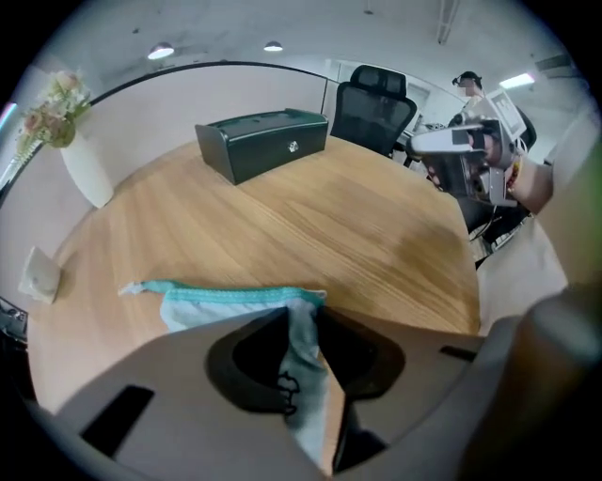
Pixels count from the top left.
> Is it pixel 319,224 or the pouch at pixel 221,303 that's closer to the camera?
the pouch at pixel 221,303
> Please report the distance between the lens and pixel 411,232.
7.0 in
> Pixel 208,274 closer than 2.4 in to the lens? (yes/no)
no
> what is distance of pixel 325,133 to the camera
11.1 in
> Where along the depth axis is pixel 214,222, counting from the camera?
6.2 in
> Looking at this photo, what's the depth of pixel 229,183?
8.1 in
